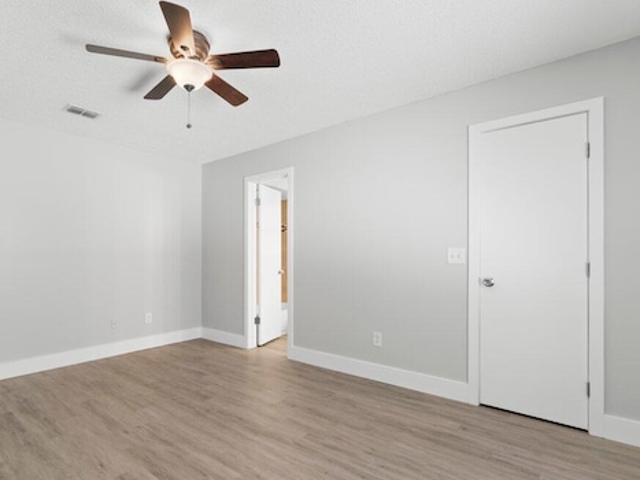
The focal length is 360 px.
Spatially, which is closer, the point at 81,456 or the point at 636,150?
the point at 81,456

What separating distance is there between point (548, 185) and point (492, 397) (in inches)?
64.3

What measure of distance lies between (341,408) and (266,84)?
2618 mm

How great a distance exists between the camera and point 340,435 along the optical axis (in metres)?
2.39

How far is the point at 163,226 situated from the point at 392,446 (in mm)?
3719

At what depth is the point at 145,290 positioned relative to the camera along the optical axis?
431 centimetres

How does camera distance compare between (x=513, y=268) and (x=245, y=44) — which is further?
(x=513, y=268)

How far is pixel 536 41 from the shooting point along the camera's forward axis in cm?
250

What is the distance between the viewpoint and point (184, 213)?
4.82 m

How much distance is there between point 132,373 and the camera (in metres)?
3.37

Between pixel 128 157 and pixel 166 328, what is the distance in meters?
2.26

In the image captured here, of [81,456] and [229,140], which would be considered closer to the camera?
[81,456]

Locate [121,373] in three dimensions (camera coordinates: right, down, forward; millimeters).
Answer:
(-2026, 1359, 3354)

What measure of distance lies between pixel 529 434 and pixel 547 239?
1.34 meters

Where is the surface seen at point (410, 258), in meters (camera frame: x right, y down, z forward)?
(0.78, 0.17, 3.34)

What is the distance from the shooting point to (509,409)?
9.44ft

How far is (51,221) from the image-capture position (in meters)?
3.46

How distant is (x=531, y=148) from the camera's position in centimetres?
287

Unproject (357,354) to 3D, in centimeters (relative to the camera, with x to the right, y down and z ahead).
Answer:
(34, 115, 361)

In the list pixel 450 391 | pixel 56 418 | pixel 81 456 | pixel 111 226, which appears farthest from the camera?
pixel 111 226

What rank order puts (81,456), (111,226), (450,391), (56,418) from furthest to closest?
(111,226), (450,391), (56,418), (81,456)

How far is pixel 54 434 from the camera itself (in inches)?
84.9

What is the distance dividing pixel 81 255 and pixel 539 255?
435 centimetres
